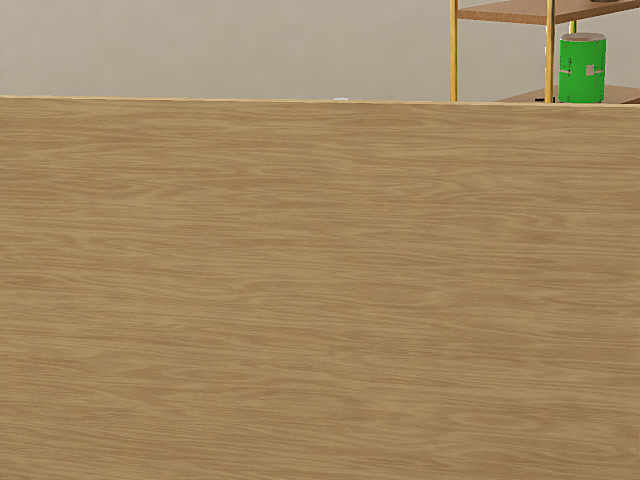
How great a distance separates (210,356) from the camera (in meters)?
1.724

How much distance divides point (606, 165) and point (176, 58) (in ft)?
15.162

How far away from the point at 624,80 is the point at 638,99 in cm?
293.1

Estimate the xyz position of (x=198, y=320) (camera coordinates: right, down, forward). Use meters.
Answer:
(-0.179, 0.119, 1.711)

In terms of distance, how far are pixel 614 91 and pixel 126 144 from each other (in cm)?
86.6

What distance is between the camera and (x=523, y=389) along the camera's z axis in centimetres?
161.3

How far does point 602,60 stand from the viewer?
6.153 ft

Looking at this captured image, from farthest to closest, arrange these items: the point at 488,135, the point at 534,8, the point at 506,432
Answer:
1. the point at 534,8
2. the point at 506,432
3. the point at 488,135

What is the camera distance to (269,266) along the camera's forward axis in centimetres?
165.5

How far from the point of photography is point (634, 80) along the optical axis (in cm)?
472.7

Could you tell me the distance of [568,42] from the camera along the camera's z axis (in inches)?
73.53

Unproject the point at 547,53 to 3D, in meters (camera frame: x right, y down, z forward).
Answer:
(0.338, -0.277, 1.720)

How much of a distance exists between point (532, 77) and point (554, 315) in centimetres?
352.2

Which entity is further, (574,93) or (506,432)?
(574,93)

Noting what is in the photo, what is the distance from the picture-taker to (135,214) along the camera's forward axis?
66.29 inches

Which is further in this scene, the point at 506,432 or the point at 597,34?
the point at 597,34

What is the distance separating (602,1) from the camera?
6.079ft

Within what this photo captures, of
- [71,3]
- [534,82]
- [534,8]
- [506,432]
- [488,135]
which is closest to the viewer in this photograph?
[488,135]

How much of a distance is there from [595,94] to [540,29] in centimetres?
309.5

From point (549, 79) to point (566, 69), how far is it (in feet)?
0.550

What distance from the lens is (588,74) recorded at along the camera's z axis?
187.0 cm

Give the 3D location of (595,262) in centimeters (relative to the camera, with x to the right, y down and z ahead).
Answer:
(36.5, 3.0, 153.2)
